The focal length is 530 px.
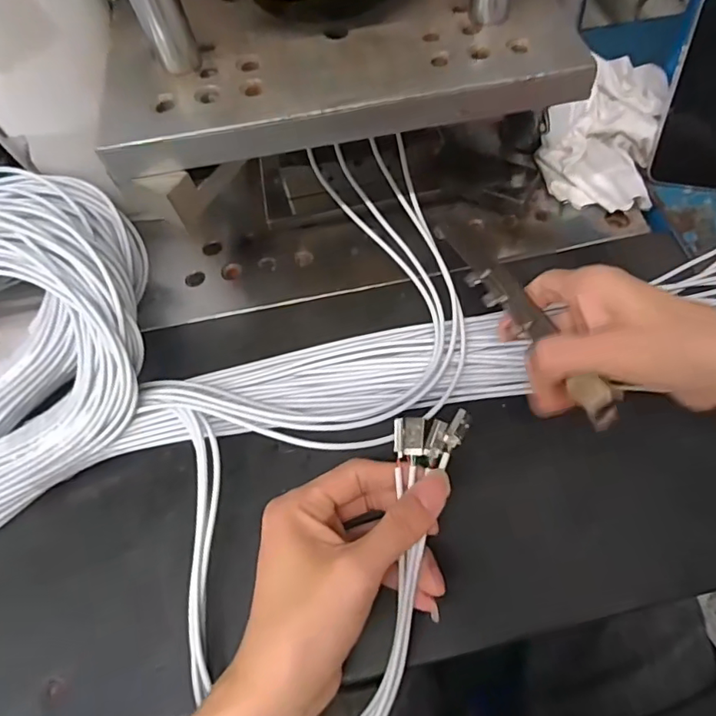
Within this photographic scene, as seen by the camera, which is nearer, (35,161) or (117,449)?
(117,449)

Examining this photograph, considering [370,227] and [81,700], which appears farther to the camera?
[370,227]

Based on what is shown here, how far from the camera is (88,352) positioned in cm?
36.3

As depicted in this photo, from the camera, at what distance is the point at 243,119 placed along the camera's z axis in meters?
0.297

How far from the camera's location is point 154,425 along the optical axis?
365mm

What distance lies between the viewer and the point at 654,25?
56.2 cm

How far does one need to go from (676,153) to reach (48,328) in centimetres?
50.7

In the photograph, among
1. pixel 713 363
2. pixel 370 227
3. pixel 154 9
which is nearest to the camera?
pixel 713 363

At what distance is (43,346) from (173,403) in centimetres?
10.0

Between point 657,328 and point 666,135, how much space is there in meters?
0.266

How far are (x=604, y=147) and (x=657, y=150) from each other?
0.044 m

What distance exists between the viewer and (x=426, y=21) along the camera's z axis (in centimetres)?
31.6

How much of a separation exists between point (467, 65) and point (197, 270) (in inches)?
10.67

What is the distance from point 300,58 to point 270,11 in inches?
2.13

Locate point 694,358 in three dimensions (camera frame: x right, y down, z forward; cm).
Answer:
(16.4, -0.1, 24.4)

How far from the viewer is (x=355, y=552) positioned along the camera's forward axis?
266mm

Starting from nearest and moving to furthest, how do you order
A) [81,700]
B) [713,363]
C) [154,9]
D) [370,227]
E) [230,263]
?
[713,363] → [154,9] → [81,700] → [370,227] → [230,263]

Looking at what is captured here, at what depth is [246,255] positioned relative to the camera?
18.11 inches

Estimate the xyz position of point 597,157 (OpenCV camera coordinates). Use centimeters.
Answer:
(21.4, -18.0, 44.4)

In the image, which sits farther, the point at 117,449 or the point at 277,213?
the point at 277,213

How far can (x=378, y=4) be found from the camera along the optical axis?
330 mm

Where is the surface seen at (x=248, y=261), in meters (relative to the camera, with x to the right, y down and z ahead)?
(-0.089, -0.084, 0.456)

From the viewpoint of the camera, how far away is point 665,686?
0.446 metres
